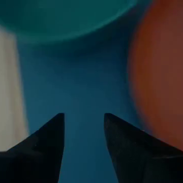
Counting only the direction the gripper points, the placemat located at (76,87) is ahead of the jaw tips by 0.066 m.
